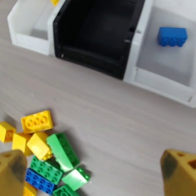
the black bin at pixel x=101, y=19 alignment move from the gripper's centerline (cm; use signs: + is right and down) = (0.7, -6.7)
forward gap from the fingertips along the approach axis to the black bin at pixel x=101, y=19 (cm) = 24.8
